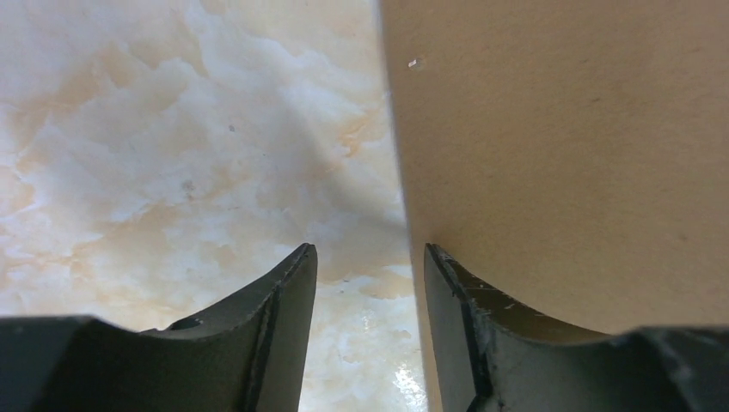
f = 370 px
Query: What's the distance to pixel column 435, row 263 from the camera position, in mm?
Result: 123 millimetres
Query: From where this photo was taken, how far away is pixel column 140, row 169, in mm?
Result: 137 millimetres
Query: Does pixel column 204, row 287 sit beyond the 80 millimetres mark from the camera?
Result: yes
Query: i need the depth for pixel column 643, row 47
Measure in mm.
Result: 131 millimetres
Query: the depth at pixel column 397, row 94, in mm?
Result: 131 millimetres
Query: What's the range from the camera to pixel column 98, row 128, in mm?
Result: 129 millimetres
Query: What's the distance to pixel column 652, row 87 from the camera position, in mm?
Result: 137 millimetres
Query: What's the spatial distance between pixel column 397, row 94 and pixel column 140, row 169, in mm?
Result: 98 millimetres
